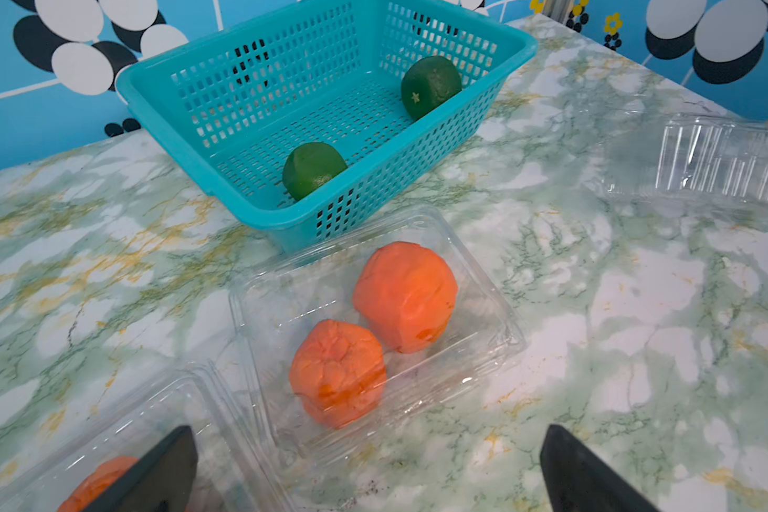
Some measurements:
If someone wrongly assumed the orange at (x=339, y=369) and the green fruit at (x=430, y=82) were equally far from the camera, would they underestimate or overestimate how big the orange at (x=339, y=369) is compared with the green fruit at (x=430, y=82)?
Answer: overestimate
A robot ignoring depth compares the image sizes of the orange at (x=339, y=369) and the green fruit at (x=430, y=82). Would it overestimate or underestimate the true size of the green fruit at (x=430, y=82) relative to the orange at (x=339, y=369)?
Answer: underestimate
